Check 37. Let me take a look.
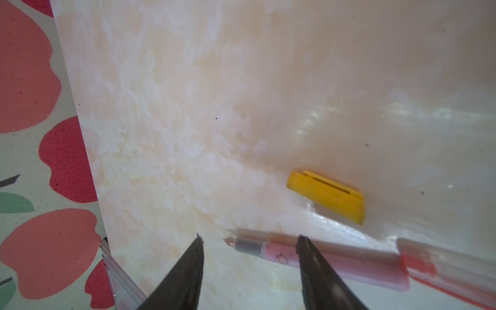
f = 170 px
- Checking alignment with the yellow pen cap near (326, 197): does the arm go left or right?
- Right.
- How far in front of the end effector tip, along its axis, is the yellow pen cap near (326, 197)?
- 11 mm.
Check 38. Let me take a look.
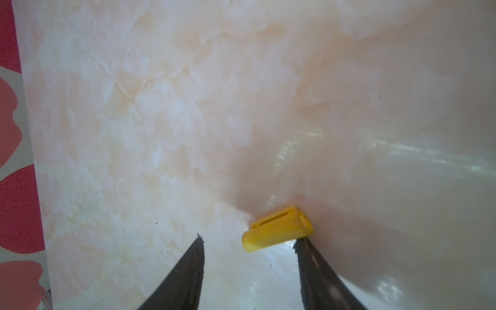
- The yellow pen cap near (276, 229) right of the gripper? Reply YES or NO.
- YES.
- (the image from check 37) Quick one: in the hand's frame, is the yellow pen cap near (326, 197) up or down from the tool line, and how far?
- 22 mm up.
